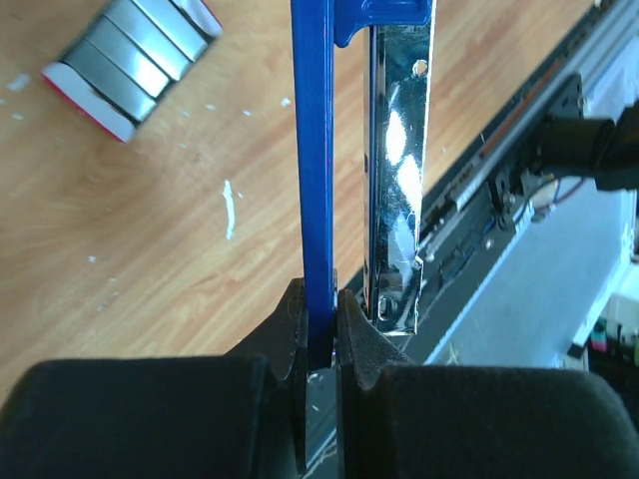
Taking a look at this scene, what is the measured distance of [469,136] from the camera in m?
0.356

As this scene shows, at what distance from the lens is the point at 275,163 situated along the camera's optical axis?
0.235 m

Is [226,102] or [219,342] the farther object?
[219,342]

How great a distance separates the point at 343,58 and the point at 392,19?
0.548 feet

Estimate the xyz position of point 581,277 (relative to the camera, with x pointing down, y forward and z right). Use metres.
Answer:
(0.061, 0.670, 0.445)

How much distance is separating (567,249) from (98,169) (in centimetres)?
63.3

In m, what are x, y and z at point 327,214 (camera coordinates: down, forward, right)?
(-0.007, 0.097, 0.001)

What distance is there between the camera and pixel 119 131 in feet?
0.557

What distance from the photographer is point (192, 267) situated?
0.718ft

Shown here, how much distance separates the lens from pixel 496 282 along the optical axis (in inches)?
18.17

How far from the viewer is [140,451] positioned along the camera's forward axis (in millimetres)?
29

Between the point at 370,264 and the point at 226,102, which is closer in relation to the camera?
the point at 370,264

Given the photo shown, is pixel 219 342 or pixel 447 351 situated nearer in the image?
pixel 219 342

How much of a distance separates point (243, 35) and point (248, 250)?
0.120 metres

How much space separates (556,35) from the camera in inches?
16.26

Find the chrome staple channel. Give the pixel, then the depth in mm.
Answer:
[399, 180], 108 mm

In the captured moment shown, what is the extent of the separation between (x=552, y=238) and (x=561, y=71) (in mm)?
221

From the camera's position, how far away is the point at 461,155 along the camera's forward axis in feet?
1.175
